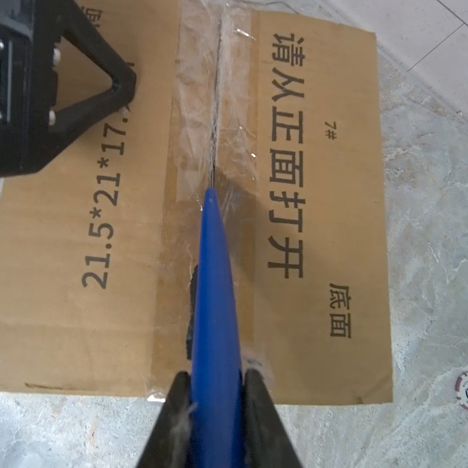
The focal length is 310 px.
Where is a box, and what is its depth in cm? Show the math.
Position in the image: (250, 114)
Edge pixels: (5, 182), (383, 198)
Size in pixels = √((383 - 5)² + (198 - 182)²) = 378 px
Real size ≈ 20.1 cm
Depth = focal length · real size / size in pixels = 310 · 20.1 / 378 = 16.5 cm
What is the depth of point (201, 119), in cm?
16.8
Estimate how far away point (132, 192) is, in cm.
15.7
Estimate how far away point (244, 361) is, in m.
0.15
